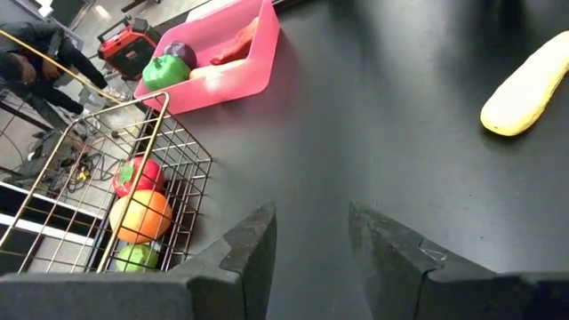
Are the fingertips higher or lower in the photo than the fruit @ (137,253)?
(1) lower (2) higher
(2) higher
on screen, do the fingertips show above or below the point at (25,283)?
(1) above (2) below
(1) above
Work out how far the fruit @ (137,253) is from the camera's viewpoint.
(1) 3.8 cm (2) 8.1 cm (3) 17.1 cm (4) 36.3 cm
(4) 36.3 cm
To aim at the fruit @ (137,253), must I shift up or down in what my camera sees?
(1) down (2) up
(1) down
